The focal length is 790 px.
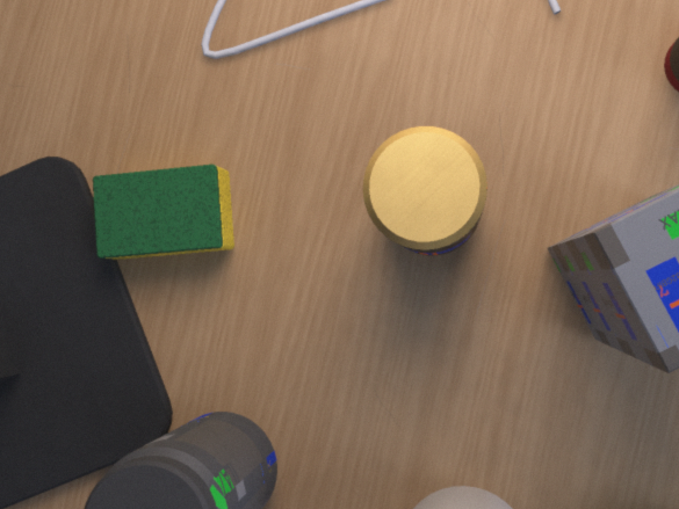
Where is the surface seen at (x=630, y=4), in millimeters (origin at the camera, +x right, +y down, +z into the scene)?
(194, -167, 519)

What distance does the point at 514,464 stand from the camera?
522 millimetres

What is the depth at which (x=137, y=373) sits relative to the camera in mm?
552

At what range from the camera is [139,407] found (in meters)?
0.551

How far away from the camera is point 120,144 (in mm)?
570

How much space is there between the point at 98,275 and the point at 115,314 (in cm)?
3.0

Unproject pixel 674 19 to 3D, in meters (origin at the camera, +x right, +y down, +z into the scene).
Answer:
(0.222, -0.156, 0.514)

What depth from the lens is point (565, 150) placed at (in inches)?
20.57

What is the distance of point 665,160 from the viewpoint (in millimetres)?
513

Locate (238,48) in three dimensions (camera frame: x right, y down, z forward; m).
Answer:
(-0.071, -0.144, 0.553)

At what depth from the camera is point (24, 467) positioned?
0.563m

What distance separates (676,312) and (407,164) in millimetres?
153

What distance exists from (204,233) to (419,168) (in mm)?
173

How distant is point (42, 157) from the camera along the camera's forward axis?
57.9 centimetres

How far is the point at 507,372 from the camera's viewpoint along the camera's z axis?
52.4cm

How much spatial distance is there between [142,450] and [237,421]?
100 mm
